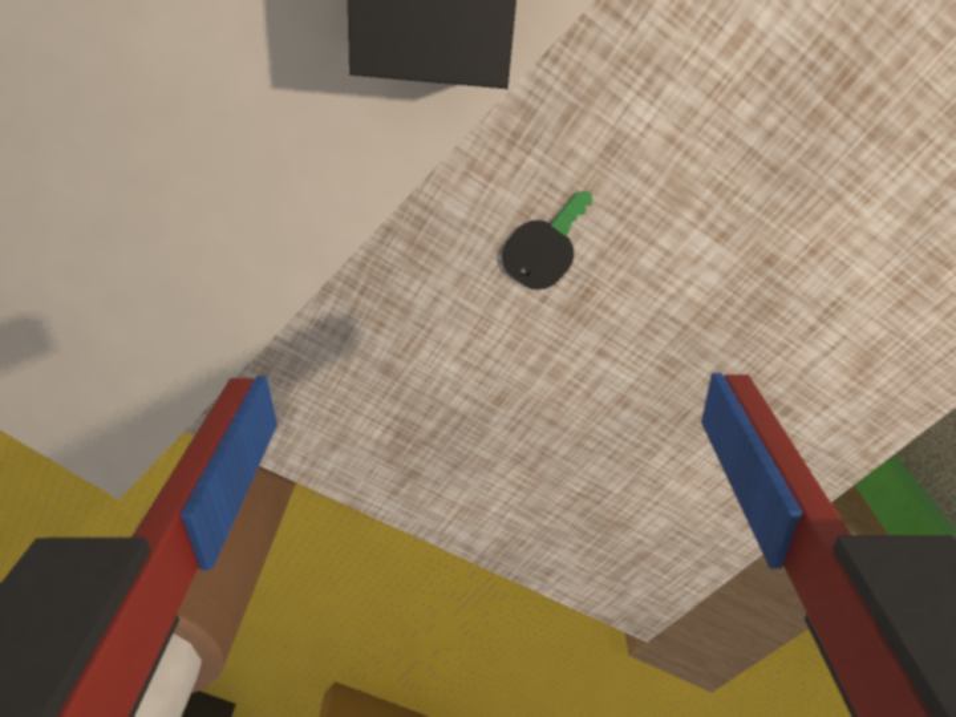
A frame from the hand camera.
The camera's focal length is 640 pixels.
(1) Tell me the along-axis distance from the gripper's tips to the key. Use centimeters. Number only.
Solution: 13.5
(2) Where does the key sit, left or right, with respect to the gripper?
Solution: right
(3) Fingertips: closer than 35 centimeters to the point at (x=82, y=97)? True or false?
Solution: True.
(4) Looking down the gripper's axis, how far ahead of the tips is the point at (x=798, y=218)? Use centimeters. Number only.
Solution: 13.6
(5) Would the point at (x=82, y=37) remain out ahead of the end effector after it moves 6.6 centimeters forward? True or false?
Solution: True.
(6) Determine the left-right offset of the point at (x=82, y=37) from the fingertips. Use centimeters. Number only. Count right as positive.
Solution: -14.2
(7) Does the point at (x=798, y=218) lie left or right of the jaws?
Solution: right
